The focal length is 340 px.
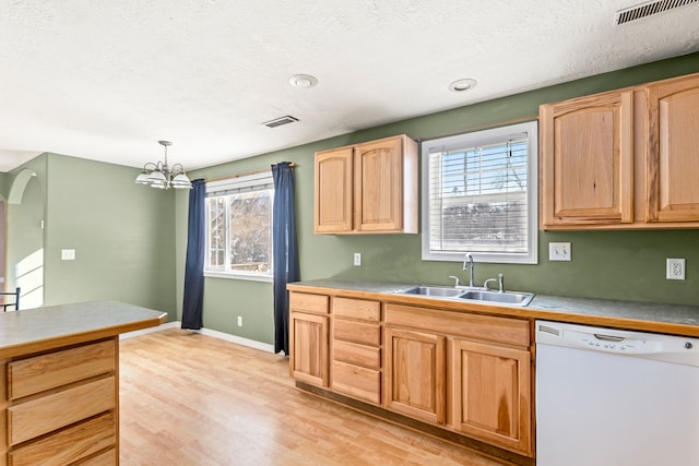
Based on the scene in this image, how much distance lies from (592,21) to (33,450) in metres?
3.26

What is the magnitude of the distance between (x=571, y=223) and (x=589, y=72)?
1.05m

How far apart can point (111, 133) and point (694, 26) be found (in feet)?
14.8

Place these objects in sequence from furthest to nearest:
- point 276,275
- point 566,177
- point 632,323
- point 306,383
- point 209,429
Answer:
point 276,275 > point 306,383 > point 209,429 > point 566,177 > point 632,323

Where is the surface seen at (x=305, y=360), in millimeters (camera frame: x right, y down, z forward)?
(-386, 1115, 2955)

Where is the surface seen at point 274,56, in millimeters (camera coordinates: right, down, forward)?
(-447, -1057, 2023)

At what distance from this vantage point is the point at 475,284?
8.93ft

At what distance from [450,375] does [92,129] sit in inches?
152

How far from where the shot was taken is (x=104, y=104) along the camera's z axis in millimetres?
2701

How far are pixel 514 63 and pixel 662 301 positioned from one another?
173cm

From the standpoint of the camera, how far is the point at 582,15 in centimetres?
167

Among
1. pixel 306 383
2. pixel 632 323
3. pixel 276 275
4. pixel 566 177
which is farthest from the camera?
pixel 276 275

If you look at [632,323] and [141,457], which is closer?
[632,323]

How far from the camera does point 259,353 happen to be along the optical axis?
410cm

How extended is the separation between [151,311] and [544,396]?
2194 mm

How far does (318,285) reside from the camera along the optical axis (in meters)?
2.96

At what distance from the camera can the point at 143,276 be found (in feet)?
16.4

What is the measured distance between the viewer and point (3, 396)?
4.48 ft

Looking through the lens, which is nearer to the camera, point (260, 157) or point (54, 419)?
point (54, 419)

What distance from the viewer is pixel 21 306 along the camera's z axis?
432cm

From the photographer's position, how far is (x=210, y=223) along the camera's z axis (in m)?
5.02

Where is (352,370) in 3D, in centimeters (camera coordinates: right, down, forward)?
(2, 107, 264)
